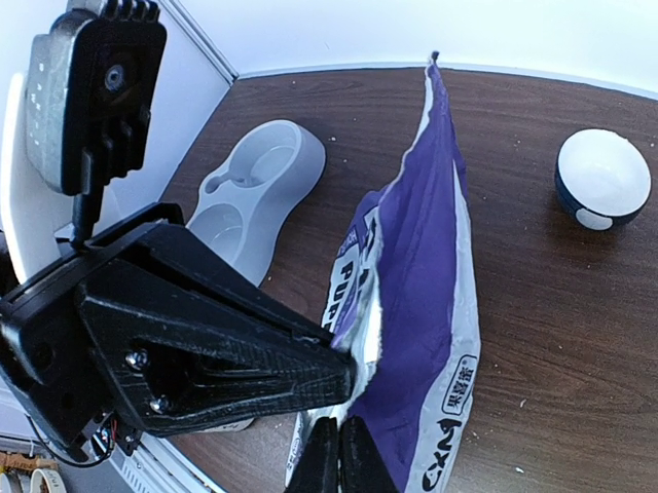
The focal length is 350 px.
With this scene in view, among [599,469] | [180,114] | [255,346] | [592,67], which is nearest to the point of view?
[255,346]

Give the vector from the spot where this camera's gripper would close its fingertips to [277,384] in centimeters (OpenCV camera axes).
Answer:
(-1.9, -1.3, 0.5)

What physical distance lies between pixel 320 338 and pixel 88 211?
0.276 feet

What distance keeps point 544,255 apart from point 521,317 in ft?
0.247

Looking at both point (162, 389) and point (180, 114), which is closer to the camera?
point (162, 389)

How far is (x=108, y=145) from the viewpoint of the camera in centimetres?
8.1

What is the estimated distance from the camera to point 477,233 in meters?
0.378

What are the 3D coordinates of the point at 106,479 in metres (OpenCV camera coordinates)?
(-0.400, 0.414, 0.424)

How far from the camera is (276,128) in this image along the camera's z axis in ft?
1.735

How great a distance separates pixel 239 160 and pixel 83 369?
495 mm

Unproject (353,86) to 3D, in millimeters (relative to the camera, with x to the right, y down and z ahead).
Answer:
(34, -278, 573)

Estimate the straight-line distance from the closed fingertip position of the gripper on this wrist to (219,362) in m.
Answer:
0.046

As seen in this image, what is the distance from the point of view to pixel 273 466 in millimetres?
350

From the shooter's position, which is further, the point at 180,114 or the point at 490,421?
the point at 180,114

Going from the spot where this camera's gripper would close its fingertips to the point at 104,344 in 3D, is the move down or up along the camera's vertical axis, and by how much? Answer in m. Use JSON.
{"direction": "up", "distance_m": 0.025}

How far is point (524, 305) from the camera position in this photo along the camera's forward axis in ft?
1.063

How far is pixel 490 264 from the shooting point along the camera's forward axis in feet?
1.173

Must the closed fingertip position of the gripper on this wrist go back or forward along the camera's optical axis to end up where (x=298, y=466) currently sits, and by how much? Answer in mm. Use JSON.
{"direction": "back", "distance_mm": 27}

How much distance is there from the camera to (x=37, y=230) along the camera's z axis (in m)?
0.085

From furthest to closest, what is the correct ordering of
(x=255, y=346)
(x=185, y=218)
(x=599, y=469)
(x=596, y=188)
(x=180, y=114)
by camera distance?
(x=180, y=114), (x=185, y=218), (x=596, y=188), (x=599, y=469), (x=255, y=346)

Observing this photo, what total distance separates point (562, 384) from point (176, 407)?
340 mm

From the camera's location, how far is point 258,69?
739 mm

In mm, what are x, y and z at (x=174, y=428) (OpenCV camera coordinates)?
(-55, 64, 100)

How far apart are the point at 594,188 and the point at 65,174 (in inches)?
17.45

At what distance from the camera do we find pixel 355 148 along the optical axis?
1.663ft

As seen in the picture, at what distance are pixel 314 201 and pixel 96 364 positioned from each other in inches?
16.47

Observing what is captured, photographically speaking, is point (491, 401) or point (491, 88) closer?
point (491, 401)
